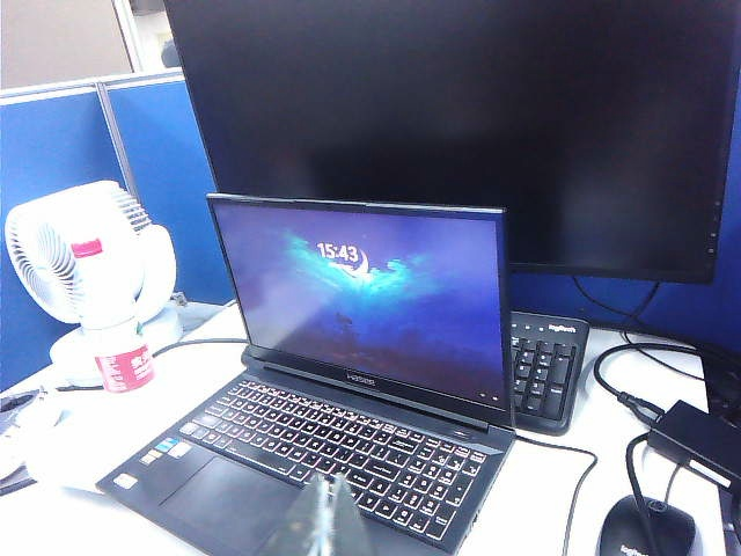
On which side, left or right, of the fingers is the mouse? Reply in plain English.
To line up with the mouse, the gripper must shift right.
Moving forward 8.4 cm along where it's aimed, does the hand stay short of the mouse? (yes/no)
Yes.
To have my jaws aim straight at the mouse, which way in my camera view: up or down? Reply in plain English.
Per the wrist feed, pointing the jaws at the mouse needs a move down.
